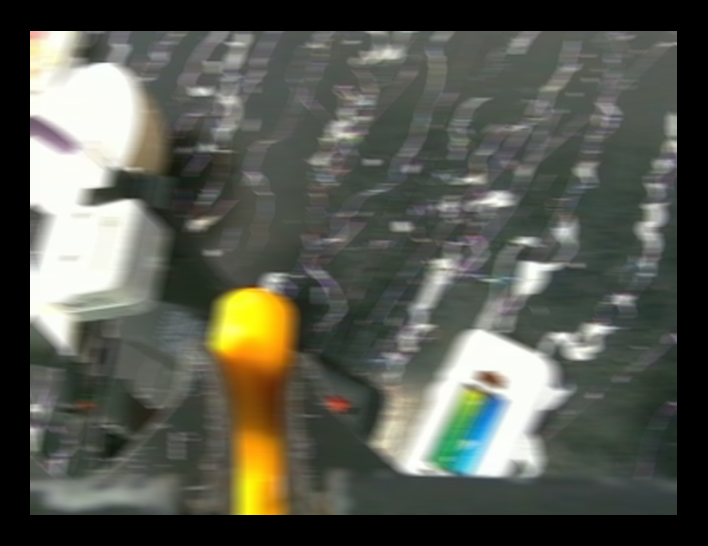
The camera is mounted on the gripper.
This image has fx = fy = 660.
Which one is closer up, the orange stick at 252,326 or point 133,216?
The orange stick at 252,326
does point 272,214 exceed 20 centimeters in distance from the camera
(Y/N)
Y
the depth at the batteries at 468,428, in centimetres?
Approximately 33 centimeters
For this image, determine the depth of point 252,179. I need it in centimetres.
Approximately 45 centimeters
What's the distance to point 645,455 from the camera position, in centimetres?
Approximately 32 centimeters
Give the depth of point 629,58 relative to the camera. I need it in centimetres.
Approximately 37 centimeters
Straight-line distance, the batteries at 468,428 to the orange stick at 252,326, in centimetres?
Approximately 23 centimeters
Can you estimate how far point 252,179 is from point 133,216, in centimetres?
Approximately 21 centimeters
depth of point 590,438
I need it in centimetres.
Approximately 33 centimeters
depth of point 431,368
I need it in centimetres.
Approximately 37 centimeters
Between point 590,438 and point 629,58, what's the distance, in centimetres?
Approximately 20 centimeters
